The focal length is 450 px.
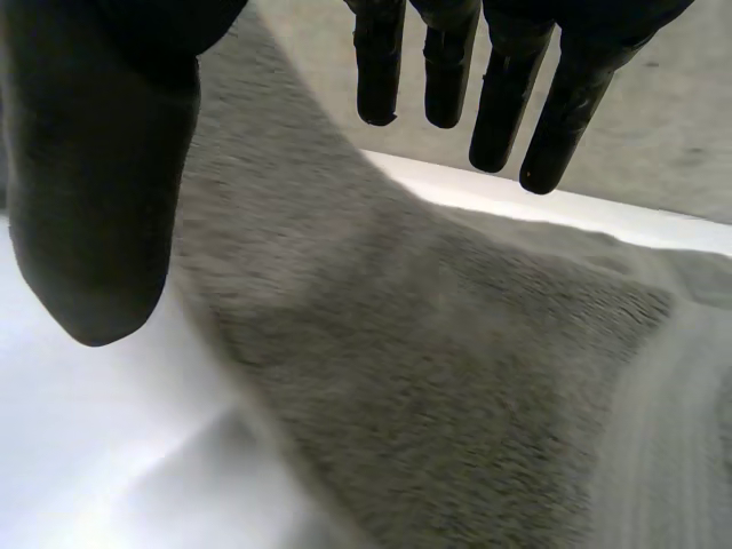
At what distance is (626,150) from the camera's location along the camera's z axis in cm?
57.7

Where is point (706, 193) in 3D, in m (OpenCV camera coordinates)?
(0.424, -0.095, 0.550)

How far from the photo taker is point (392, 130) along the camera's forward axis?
724mm

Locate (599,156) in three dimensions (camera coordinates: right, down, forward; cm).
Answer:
(31.6, -15.2, 59.4)

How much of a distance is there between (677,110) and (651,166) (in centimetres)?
6.9

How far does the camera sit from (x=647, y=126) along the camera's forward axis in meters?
0.558

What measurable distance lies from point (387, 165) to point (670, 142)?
0.369 m

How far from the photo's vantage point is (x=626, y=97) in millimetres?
559

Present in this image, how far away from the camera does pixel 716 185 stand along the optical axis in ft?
1.780

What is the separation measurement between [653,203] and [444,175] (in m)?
0.274

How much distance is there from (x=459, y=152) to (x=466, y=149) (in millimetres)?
12

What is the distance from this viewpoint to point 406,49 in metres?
0.672

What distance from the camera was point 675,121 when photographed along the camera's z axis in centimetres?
54.3

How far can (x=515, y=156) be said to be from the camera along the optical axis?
642 mm

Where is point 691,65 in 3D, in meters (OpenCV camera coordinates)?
(0.384, -0.239, 0.520)

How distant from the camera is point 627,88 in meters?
0.556
